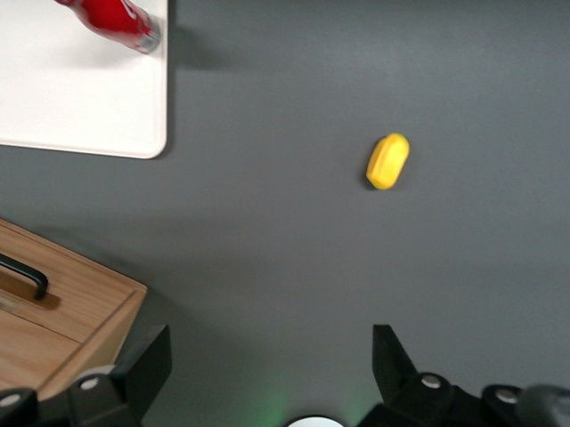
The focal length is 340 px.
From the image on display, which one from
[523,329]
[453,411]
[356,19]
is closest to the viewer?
[453,411]

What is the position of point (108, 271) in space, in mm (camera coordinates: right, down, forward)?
(-294, 94, 555)

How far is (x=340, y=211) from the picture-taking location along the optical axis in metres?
0.54

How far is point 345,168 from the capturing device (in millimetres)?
526

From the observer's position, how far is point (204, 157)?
0.52 metres

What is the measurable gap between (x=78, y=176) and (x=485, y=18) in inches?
25.13

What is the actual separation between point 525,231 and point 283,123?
1.412 ft

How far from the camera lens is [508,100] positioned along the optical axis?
503mm

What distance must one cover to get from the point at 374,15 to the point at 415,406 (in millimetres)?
511

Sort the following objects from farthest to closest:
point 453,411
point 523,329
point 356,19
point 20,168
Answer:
point 523,329
point 20,168
point 356,19
point 453,411

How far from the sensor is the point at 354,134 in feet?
1.68

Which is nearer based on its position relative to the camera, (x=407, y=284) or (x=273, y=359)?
(x=407, y=284)

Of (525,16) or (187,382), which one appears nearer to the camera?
(525,16)

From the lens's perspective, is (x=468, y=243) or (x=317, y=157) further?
(x=468, y=243)

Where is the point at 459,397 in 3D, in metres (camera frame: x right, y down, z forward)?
(0.047, 0.051, 0.095)

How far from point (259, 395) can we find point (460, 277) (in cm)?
41.9

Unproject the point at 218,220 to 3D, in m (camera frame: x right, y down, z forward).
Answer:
(-0.112, 0.010, 0.546)

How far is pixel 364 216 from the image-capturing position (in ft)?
1.79

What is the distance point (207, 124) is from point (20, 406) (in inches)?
18.09

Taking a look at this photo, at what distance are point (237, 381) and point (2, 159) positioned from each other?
1.741 feet

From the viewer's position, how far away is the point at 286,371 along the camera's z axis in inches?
24.56

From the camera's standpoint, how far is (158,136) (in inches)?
19.95

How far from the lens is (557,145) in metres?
0.52
